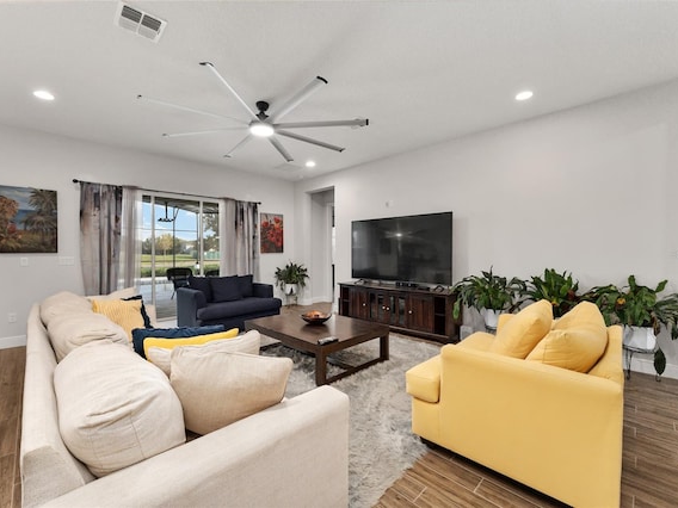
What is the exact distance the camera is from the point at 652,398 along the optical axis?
2.65 meters

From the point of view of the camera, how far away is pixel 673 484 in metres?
1.70

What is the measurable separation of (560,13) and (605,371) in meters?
2.30

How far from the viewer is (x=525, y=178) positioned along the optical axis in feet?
12.8

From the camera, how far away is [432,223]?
14.8 ft

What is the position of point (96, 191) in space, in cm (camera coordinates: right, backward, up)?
(-347, -435, 90)

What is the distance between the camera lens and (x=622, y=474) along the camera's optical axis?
1784 millimetres

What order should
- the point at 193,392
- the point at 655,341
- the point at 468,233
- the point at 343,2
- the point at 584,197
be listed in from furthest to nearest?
the point at 468,233 → the point at 584,197 → the point at 655,341 → the point at 343,2 → the point at 193,392

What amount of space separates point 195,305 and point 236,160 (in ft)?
8.83

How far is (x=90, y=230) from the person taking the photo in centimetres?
431

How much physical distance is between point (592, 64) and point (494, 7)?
4.42ft

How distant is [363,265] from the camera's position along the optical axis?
17.6ft

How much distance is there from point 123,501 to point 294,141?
4.37 metres

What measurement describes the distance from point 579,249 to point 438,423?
2.87m

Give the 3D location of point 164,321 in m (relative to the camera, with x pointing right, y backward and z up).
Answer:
(-2.86, -5.00, -1.10)

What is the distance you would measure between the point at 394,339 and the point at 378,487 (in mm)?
2618

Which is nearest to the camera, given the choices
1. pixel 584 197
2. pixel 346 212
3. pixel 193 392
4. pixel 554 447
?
pixel 193 392

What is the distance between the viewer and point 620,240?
3.30m

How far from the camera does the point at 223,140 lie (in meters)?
4.33

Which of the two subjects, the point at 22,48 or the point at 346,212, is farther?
the point at 346,212

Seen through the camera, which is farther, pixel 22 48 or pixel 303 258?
pixel 303 258

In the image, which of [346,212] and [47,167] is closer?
[47,167]

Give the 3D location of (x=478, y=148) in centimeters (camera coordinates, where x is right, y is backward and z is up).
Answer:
(189, -429, 144)
